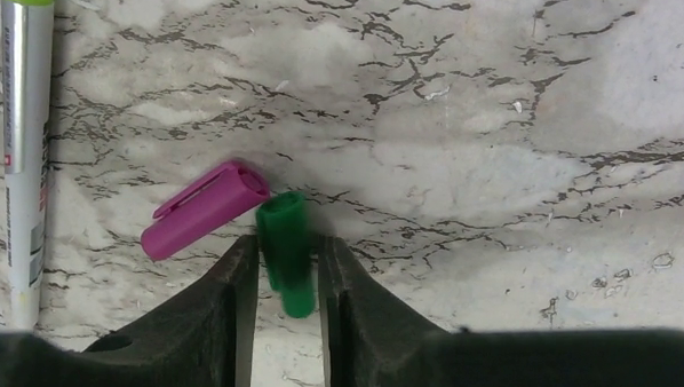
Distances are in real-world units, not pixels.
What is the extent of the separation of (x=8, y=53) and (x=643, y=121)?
159 millimetres

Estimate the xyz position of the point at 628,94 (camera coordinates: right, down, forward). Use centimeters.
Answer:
(7.2, -2.5, 12.8)

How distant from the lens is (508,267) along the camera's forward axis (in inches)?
6.22

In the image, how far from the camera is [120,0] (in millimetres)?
116

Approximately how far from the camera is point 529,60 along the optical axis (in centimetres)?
12.4

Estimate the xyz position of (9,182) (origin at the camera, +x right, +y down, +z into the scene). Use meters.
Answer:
(-0.091, -0.003, 0.130)

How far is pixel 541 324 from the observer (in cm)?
17.1

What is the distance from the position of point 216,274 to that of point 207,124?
0.146 ft

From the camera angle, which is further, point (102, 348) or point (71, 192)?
point (71, 192)

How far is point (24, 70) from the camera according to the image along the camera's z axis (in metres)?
0.114

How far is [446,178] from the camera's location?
14.1cm

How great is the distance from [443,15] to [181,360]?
9.5 centimetres

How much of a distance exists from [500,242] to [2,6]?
14.5cm

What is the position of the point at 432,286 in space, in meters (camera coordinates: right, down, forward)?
(0.029, 0.030, 0.162)

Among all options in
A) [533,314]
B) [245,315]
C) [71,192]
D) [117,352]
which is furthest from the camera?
[533,314]

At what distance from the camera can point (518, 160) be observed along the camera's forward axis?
0.454ft

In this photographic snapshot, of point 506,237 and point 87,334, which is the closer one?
point 506,237

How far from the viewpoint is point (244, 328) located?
120 millimetres

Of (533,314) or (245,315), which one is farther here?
(533,314)

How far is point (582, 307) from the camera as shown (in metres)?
0.166

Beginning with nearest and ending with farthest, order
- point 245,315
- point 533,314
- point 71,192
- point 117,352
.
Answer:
point 117,352 → point 245,315 → point 71,192 → point 533,314

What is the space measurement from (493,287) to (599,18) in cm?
8.5

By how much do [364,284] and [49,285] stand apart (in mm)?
122
